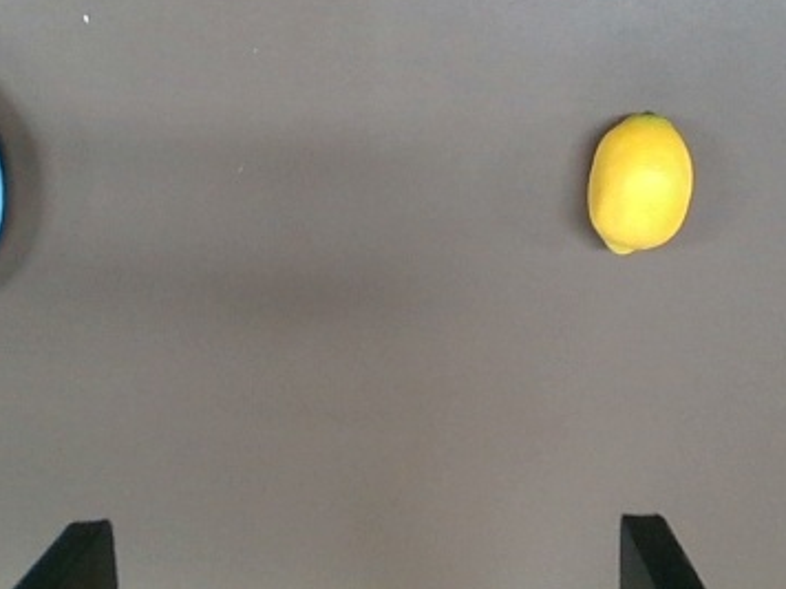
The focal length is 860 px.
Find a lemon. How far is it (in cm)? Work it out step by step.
Location: (643, 168)
Edges: (640, 113), (640, 248)
Apparent size = 248 - 113 = 135 px
True size ≈ 8.5 cm
Depth = focal length × true size / apparent size = 860 × 8.5 / 135 = 54.1 cm
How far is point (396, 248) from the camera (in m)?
0.60
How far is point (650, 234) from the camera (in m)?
0.53
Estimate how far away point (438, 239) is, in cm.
59.5
